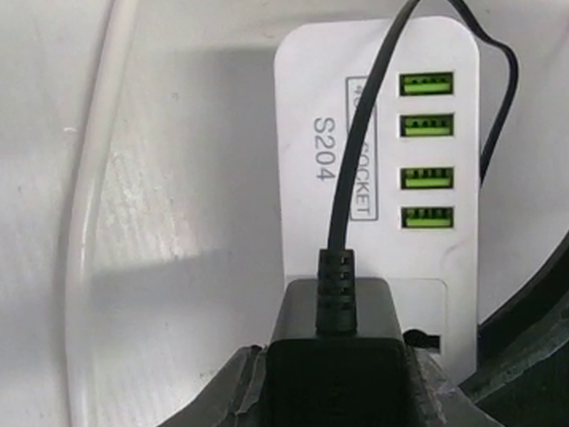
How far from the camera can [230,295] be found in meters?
0.218

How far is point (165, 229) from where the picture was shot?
211mm

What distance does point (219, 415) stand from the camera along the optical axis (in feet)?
0.331

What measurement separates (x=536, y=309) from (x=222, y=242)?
9.7cm

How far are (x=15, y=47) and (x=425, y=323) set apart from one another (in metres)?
0.131

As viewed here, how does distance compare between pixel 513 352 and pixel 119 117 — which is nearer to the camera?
pixel 513 352

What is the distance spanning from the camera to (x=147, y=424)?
0.207 metres

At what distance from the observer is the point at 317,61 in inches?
6.66

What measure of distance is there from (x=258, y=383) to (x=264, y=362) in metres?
0.011

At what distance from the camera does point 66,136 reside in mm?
201

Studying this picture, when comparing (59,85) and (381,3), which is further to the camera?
(381,3)

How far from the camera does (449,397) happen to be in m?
0.105

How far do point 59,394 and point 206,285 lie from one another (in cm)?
5.2

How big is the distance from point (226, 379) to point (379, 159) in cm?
7.0

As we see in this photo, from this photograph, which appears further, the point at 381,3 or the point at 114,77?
the point at 381,3

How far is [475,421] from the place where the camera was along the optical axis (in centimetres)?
9.5

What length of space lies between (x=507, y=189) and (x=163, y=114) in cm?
12.9

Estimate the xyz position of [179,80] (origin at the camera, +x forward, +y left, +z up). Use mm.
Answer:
(213, 30, 39)

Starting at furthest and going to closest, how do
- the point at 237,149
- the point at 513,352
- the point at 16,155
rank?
the point at 237,149 → the point at 16,155 → the point at 513,352

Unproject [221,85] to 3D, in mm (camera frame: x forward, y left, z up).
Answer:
(218, 19, 38)

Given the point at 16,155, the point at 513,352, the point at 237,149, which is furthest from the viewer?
the point at 237,149

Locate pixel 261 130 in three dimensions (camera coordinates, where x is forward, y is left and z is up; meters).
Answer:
(0.222, 0.007, 0.025)

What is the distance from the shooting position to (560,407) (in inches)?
5.95
